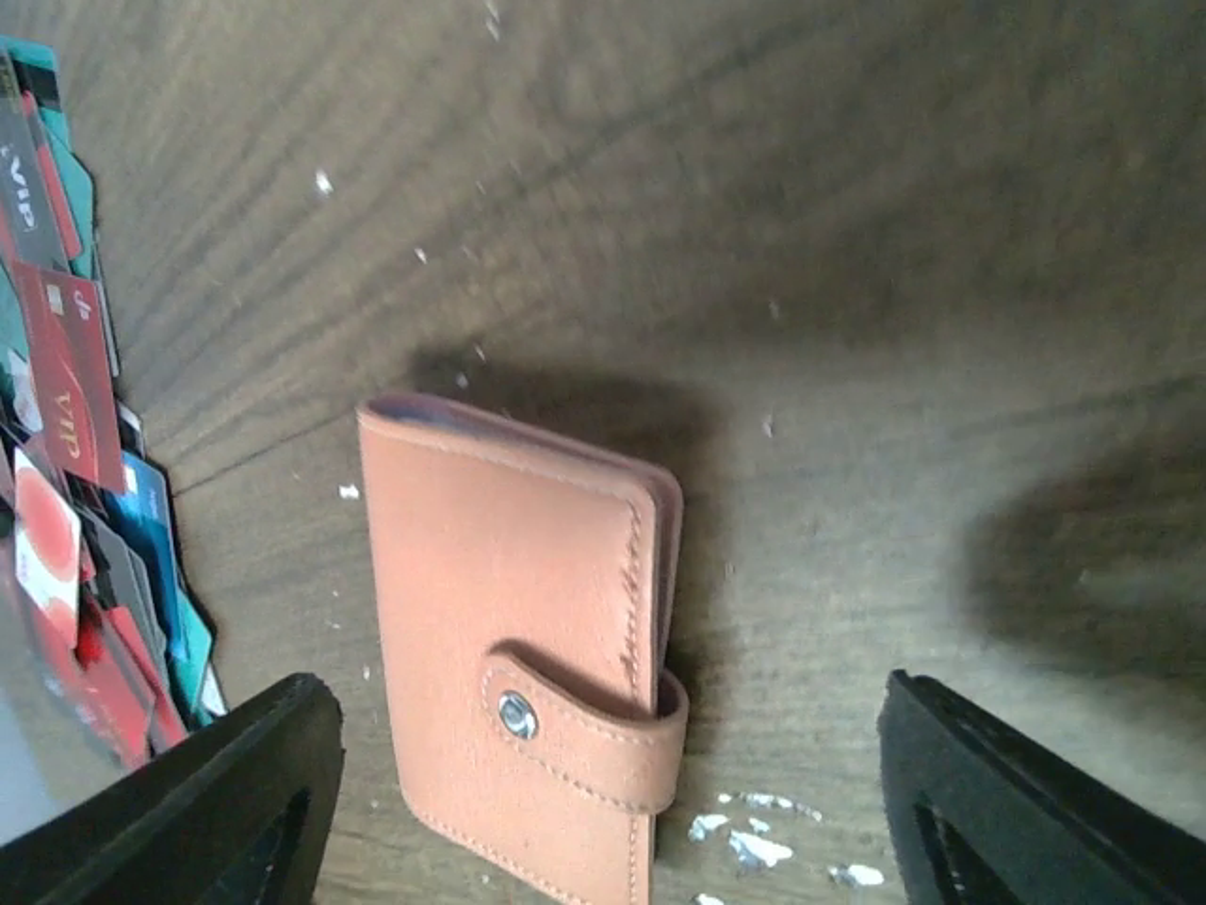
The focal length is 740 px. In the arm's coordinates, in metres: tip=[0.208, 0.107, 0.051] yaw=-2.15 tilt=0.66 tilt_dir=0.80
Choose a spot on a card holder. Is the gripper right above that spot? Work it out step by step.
Card holder: at (524, 542)
Spot straight below the gripper: (759, 592)
Offset right in the picture ≈ -0.038 m
Offset up in the picture ≈ 0.006 m
Picture right, in the arm's axes = (cos(yaw), sin(yaw)) = (cos(-2.15), sin(-2.15)) = (-0.547, -0.837)
Picture up, in the arm's axes = (-sin(yaw), cos(yaw)) = (0.837, -0.547)
Move = offset right * picture right + offset up * picture up = -0.038 * (-0.547, -0.837) + 0.006 * (0.837, -0.547) = (0.026, 0.029) m
Goal = tip + move = (0.208, 0.107) + (0.026, 0.029) = (0.234, 0.136) m
Distance to move = sqrt(0.026^2 + 0.029^2) = 0.039 m
Lined up (within 0.02 m)? 0.039 >= 0.02, so no
